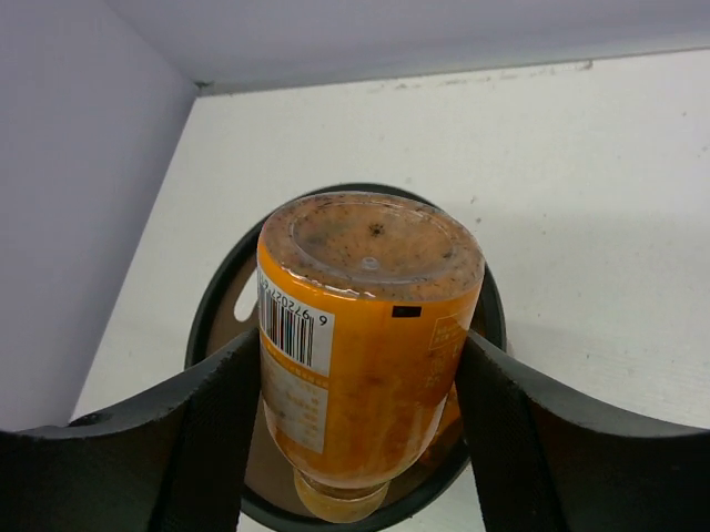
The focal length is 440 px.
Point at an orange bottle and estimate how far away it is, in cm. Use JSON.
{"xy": [362, 355], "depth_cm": 10.5}
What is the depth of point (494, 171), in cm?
50.2
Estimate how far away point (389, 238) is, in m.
0.130
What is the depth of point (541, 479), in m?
0.076
